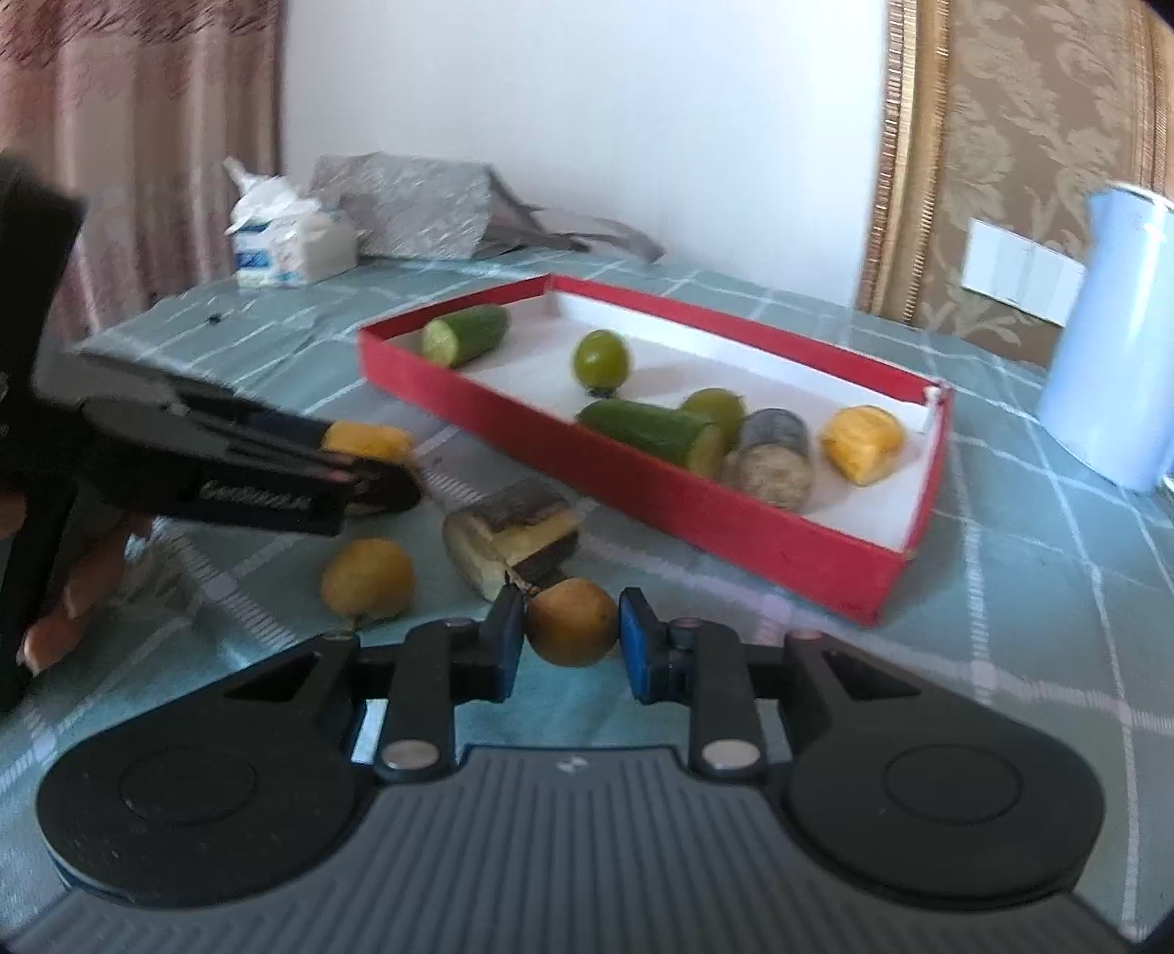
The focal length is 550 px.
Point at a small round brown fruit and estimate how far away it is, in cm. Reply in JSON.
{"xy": [572, 621], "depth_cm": 12.6}
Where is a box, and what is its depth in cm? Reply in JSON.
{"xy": [841, 555], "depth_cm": 16.5}
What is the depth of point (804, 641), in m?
0.084
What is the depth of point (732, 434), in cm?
24.6
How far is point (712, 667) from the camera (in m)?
0.080
